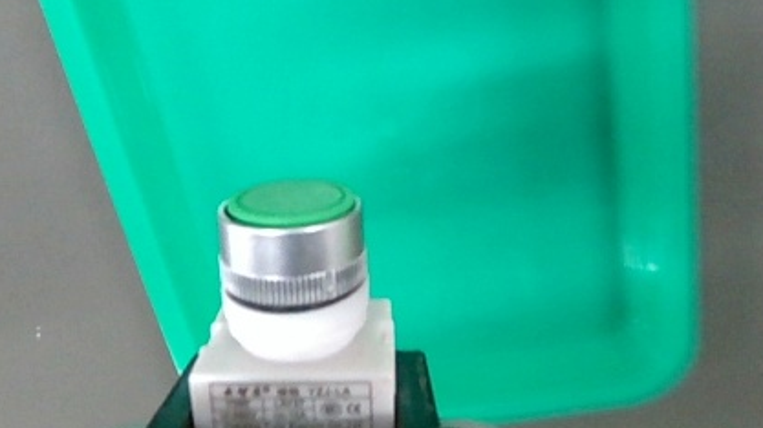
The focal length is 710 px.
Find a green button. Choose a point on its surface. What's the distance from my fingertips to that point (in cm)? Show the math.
Where the fingertips would meet: at (308, 422), depth ≈ 16.4 cm
Green button: at (293, 202), depth ≈ 13.8 cm
Ahead = object depth − fingertip depth = 13.8 − 16.4 = -2.6 cm
Right of the fingertips ≈ -0.1 cm
Down from the fingertips ≈ -5.3 cm
Distance = √(ahead² + right² + down²) = √((-2.6)² + (-0.1)² + (-5.3)²) = 5.9 cm
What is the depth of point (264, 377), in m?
0.13
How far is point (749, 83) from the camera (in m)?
0.33
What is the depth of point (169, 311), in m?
0.35
